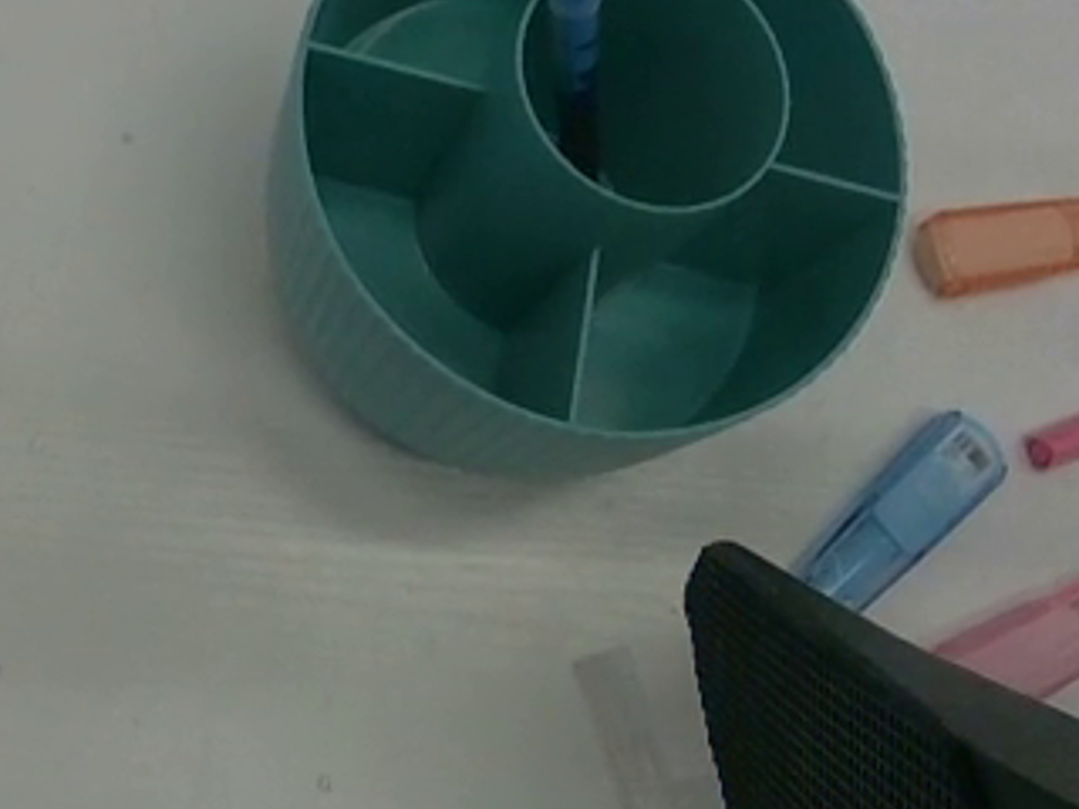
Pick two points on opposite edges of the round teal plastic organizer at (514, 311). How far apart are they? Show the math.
Actual span ≈ 15.2 cm
Edge pixels: (274, 160), (901, 160)
Span in pixels = 901 - 274 = 627 px
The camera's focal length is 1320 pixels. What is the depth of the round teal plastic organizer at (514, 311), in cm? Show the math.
Depth = focal length × actual span / span in pixels = 1320 × 15.2 / 627 = 32.0 cm
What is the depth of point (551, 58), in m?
0.289
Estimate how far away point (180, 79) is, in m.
0.388
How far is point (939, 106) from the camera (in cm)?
43.3
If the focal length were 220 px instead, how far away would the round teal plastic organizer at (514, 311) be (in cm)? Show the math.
Depth = focal length × actual span / span in pixels = 220 × 15.2 / 627 = 5.3 cm
